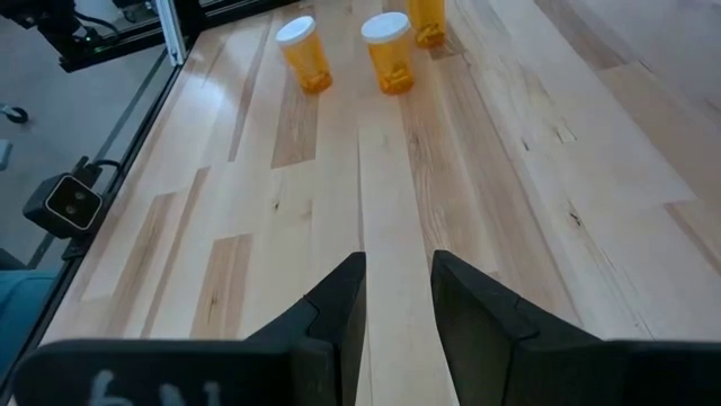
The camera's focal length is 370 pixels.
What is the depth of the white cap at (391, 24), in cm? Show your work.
Real size ≈ 4.3 cm
Endpoints: (363, 34), (408, 19)
Size in the image = sqrt((408 - 363)^2 + (34 - 19)^2) = 47 px
Depth = focal length * real size / size in the image = 370 * 4.3 / 47 = 33.9 cm
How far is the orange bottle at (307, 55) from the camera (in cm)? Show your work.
Real size ≈ 4.0 cm
Endpoints: (289, 64), (322, 48)
Size in the image = sqrt((322 - 289)^2 + (64 - 48)^2) = 37 px
Depth = focal length * real size / size in the image = 370 * 4.0 / 37 = 40.0 cm
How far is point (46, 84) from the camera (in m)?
3.31
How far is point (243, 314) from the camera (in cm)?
26.4
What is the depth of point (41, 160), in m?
2.42
